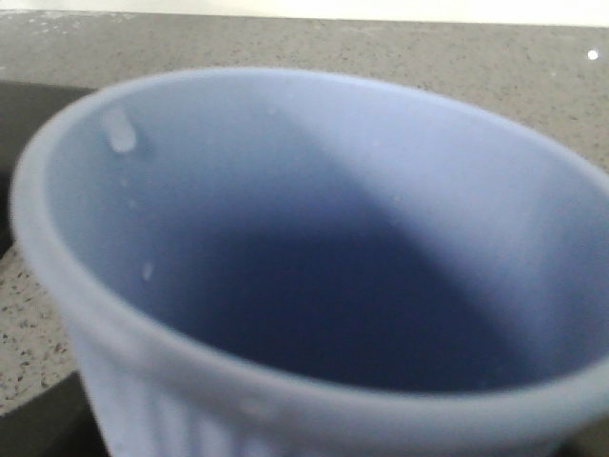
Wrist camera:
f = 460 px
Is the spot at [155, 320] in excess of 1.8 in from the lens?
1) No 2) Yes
2
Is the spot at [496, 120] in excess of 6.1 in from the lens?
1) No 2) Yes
1
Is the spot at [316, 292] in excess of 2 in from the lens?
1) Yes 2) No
1
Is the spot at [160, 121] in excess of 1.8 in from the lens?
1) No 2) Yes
2
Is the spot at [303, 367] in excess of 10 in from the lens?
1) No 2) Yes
1
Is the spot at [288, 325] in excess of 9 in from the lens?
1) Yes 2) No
2
